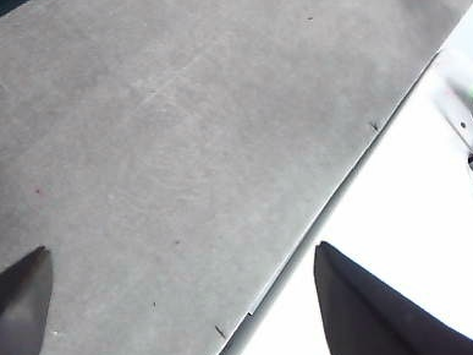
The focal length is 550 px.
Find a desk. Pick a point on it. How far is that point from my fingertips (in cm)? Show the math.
Where the fingertips would meet: pixel (189, 260), depth ≈ 12.3 cm
Desk: pixel (188, 76), depth ≈ 40.8 cm
Forward = object depth - fingertip depth = 40.8 - 12.3 = 28.5 cm
Right of the fingertips ≈ 0.2 cm
Down from the fingertips ≈ -6.7 cm
Total distance = √(forward² + right² + down²) = √(28.5² + 0.2² + (-6.7)²) = 29.3 cm
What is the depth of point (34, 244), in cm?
32.1
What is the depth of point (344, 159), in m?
0.435
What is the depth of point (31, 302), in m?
0.107
